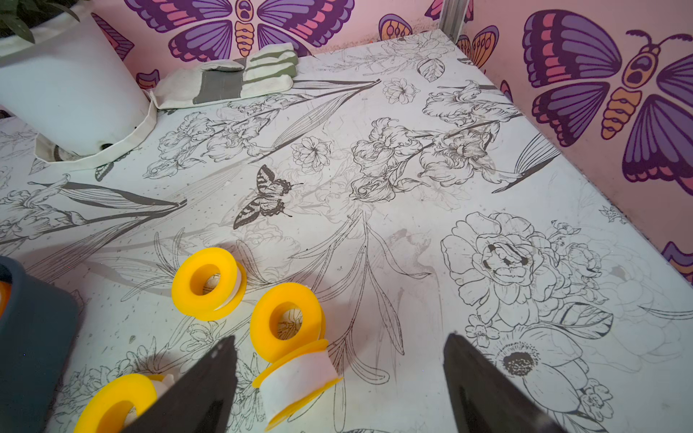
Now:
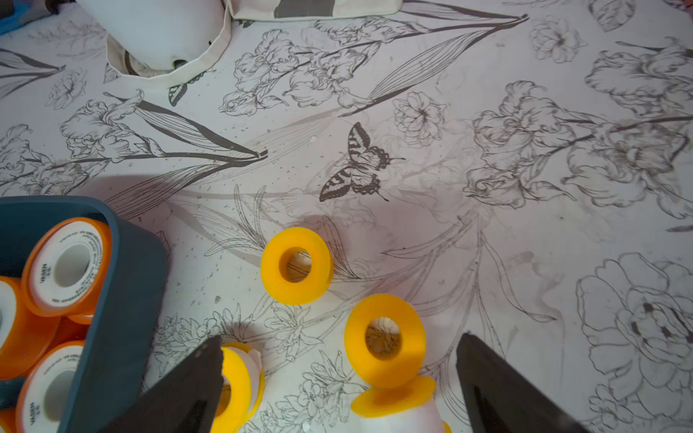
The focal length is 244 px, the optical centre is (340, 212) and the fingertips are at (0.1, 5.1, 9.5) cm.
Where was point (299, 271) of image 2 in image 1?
[212, 289]
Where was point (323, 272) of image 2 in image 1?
[233, 280]
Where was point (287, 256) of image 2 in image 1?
[202, 279]
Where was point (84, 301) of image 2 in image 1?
out of view
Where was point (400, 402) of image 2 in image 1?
[288, 355]
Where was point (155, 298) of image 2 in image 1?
[61, 352]
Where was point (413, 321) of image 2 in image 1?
[309, 298]
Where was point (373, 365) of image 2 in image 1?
[277, 346]
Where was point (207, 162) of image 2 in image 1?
[129, 219]
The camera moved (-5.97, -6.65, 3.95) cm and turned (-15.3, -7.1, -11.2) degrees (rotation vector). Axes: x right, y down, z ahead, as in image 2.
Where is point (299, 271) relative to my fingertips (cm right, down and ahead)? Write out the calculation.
Match in image 1: (212, 289)
Lens distortion: small
Without the rotation = (212, 289) rotated by (15.3, 7.1, 11.2) degrees = (247, 199)
Disparity in y = 199 - 271 = -72 px
Pixels from centre = 199 - 212 = -13 px
Depth = (focal length * move down - pixels from centre * move ahead) / disparity = (244 * (-6.65) - (-13) * 3.95) / (-72) = (-1622.6 - (-51.35)) / (-72) = -1571.25 / (-72) = 21.8 cm
Right of the camera ≈ -3.7 cm
Down from the camera ≈ 5.0 cm
From the fingertips = (right, down, depth) - fingertips = (-3.7, 5.0, 21.8) - (0.1, 5.1, 9.5) = (-3.8, -0.1, 12.3) cm
Would closing now pinch that exact spot? no
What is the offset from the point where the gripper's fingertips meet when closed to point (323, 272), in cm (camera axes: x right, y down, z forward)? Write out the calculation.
Match in image 1: (233, 280)
Lens distortion: small
Without the rotation = (233, 280) rotated by (15.3, 7.1, 11.2) degrees = (265, 195)
Disparity in y = 195 - 272 = -77 px
Pixels from centre = 195 - 212 = -17 px
Depth = (focal length * move down - pixels from centre * move ahead) / disparity = (244 * (-6.65) - (-17) * 3.95) / (-77) = (-1622.6 - (-67.15)) / (-77) = -1555.45 / (-77) = 20.2 cm
Right of the camera ≈ -1.4 cm
Down from the camera ≈ 4.7 cm
From the fingertips = (right, down, depth) - fingertips = (-1.4, 4.7, 20.2) - (0.1, 5.1, 9.5) = (-1.5, -0.4, 10.7) cm
Would closing now pinch that exact spot? no
